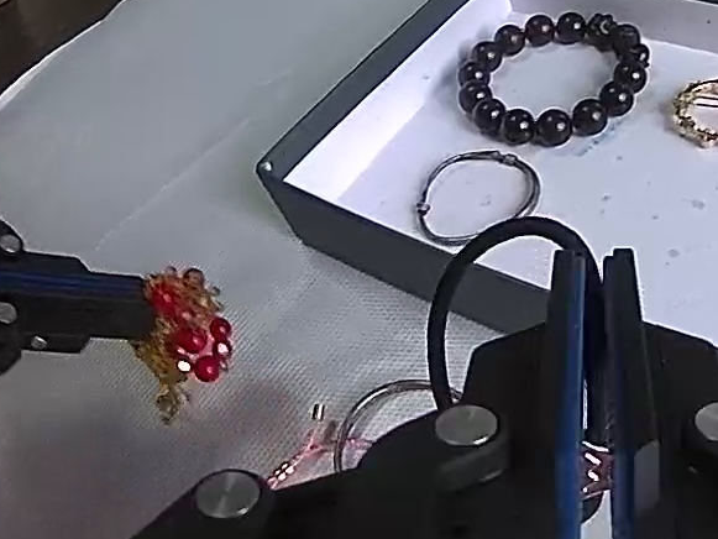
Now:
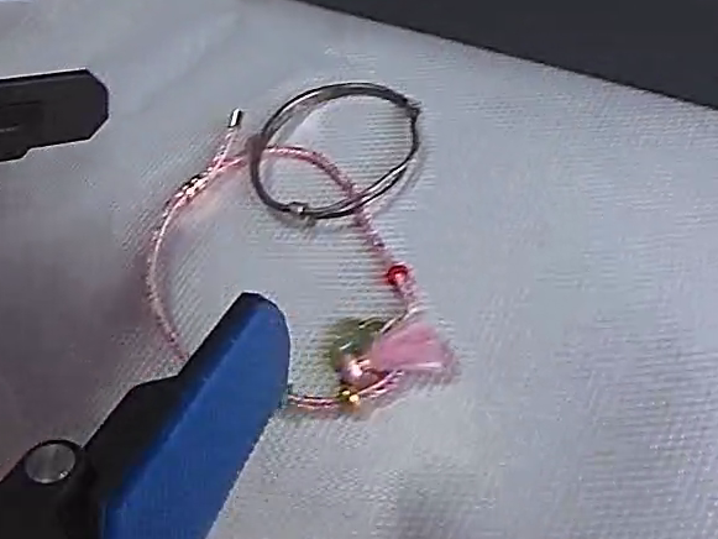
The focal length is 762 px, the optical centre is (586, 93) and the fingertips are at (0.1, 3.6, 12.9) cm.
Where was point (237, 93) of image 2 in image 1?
[316, 372]
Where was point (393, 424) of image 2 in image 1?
out of view
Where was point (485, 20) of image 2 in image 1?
[541, 333]
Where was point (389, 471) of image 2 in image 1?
out of view
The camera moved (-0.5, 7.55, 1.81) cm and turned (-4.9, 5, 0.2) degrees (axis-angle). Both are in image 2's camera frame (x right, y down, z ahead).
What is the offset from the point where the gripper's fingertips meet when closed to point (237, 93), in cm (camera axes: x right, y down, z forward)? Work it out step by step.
In image 1: (316, 372)
Lens distortion: too large to triangulate
Depth ~ 21.6 cm
Right of the camera ~ -10.7 cm
Down from the camera ~ 0.0 cm
Offset = (right, down, depth) - fingertips = (-10.7, 0.0, 21.6) - (0.1, 3.6, 12.9) = (-10.8, -3.6, 8.7) cm
Would the fingertips close on that exact spot? no
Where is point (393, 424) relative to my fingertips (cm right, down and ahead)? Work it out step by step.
In image 1: out of view, so can't triangulate
Depth ~ 14.2 cm
Right of the camera ~ -3.9 cm
Down from the camera ~ 6.8 cm
Offset = (right, down, depth) - fingertips = (-3.9, 6.8, 14.2) - (0.1, 3.6, 12.9) = (-4.0, 3.2, 1.3) cm
Would the fingertips close on that exact spot? no
